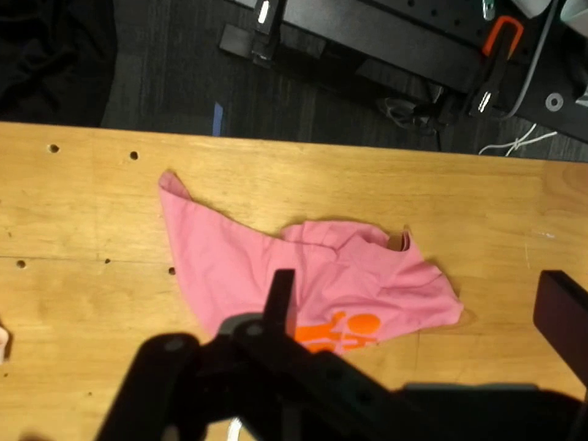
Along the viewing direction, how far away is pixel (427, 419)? 2.9 in.
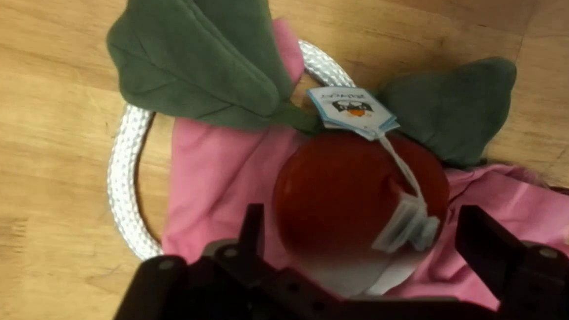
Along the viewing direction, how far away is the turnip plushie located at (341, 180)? 6.1 in.
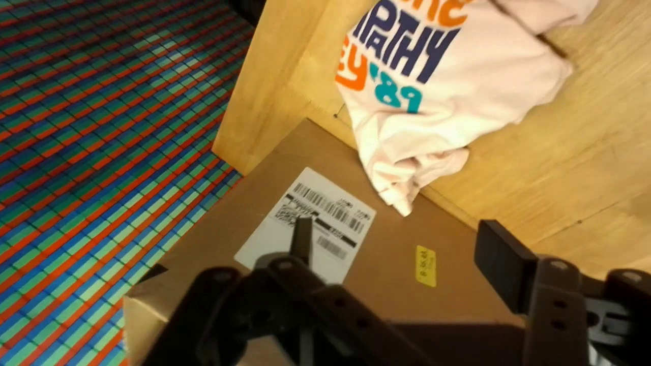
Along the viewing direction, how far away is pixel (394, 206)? 18.8 in.
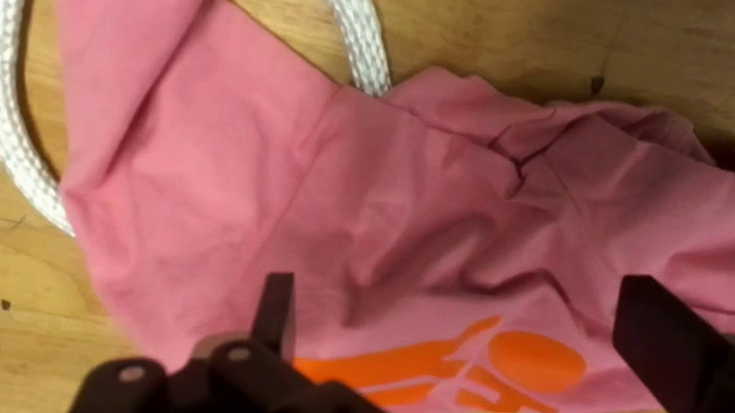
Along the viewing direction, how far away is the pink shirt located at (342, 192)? 8.7 in.
